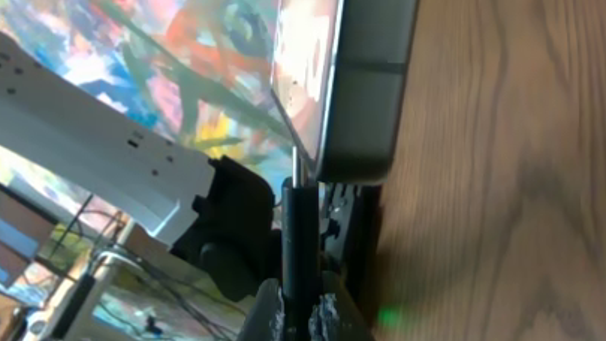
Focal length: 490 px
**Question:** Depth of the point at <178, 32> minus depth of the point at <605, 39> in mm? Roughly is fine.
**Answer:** 654 millimetres

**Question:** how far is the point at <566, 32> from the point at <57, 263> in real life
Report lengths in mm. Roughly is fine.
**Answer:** 2319 millimetres

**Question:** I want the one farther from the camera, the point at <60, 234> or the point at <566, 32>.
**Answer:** the point at <60, 234>

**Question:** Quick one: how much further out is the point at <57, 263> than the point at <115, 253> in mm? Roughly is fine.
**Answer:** 777 millimetres

